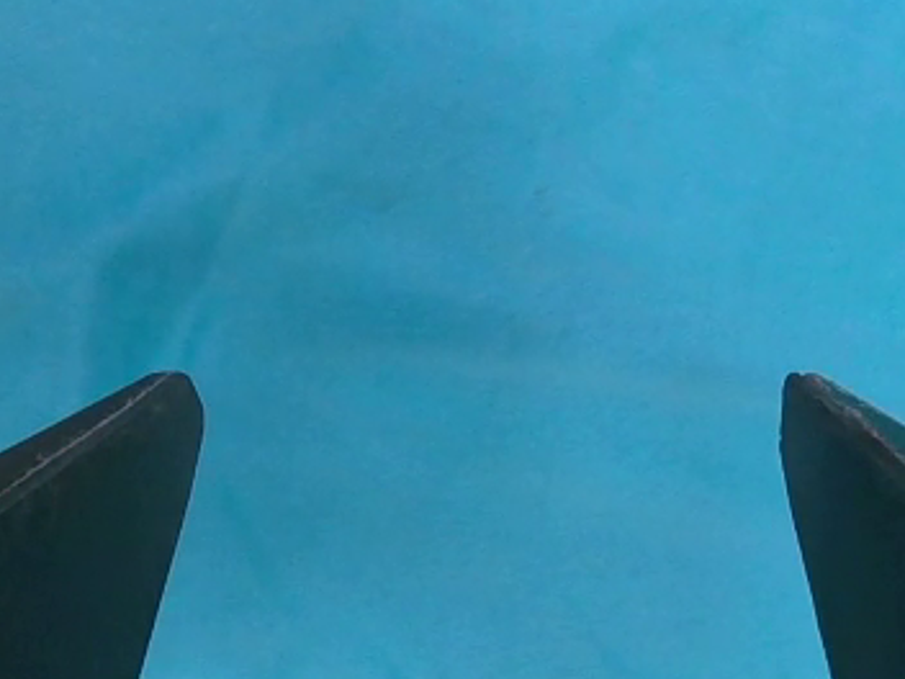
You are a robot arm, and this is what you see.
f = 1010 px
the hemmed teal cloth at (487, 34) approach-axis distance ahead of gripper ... 11 centimeters
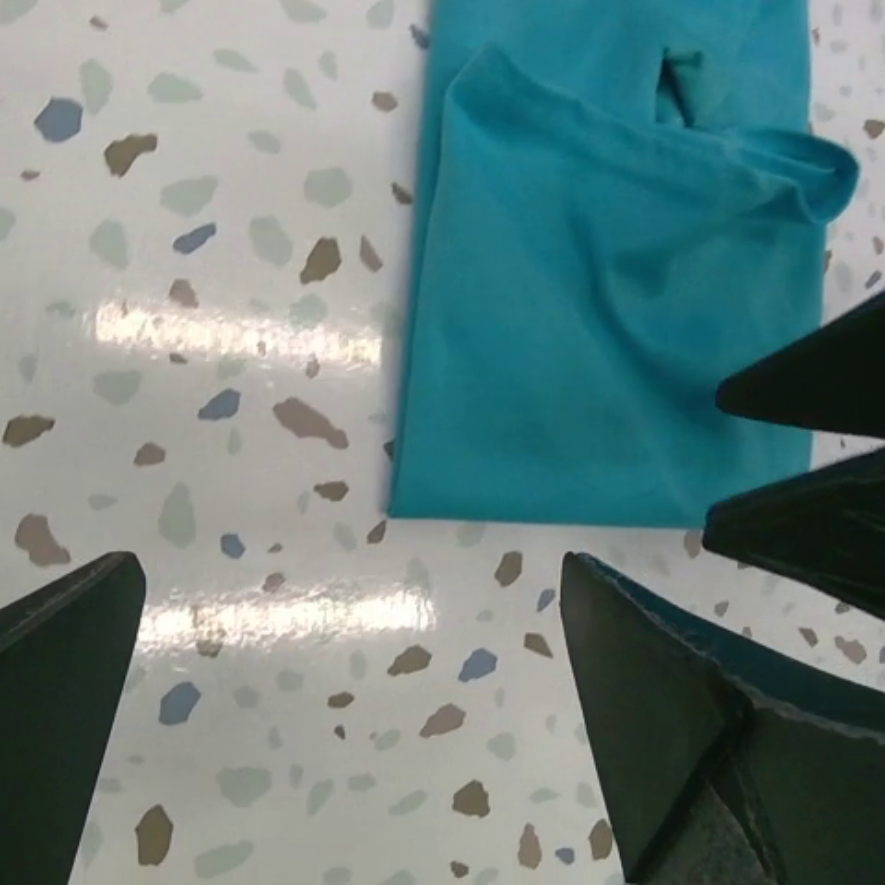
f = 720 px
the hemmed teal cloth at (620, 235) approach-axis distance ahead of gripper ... 19 centimeters
